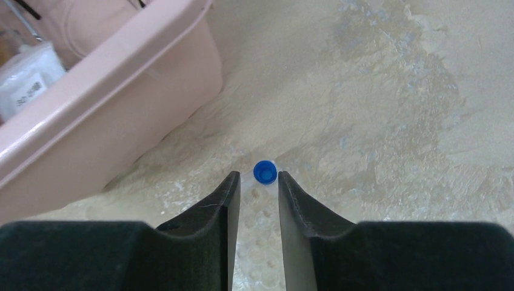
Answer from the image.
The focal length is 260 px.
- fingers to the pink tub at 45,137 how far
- approximately 9.7cm
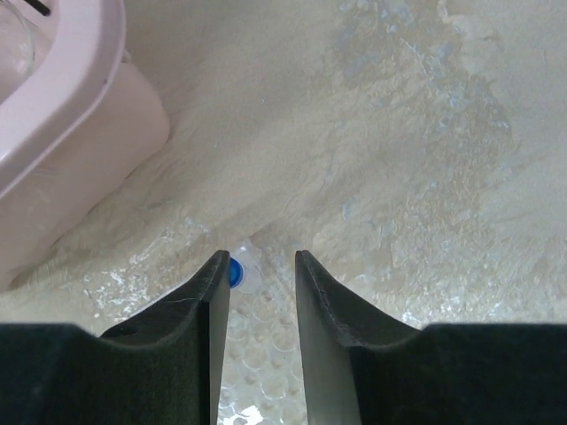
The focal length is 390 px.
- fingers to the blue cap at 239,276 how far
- approximately 9.2cm
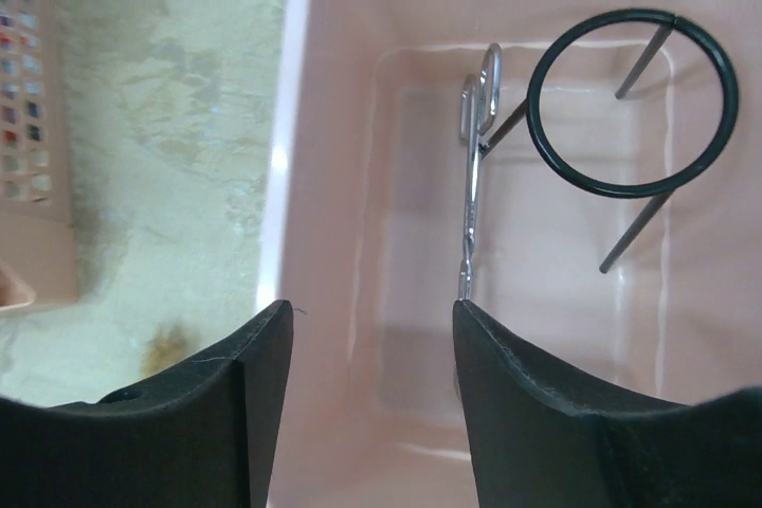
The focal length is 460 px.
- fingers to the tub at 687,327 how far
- approximately 18.1cm
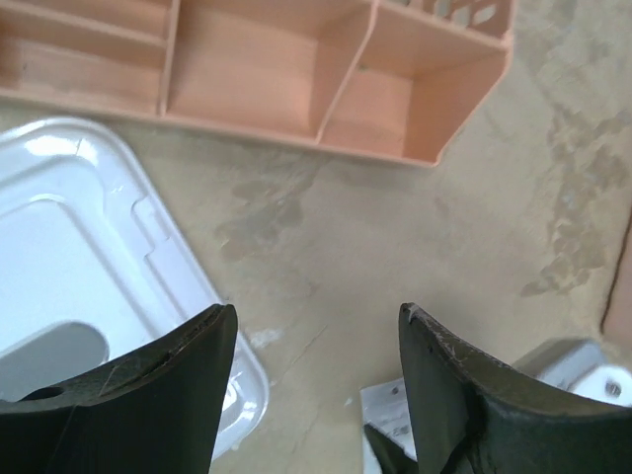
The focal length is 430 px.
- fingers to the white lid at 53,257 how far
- approximately 14.9cm
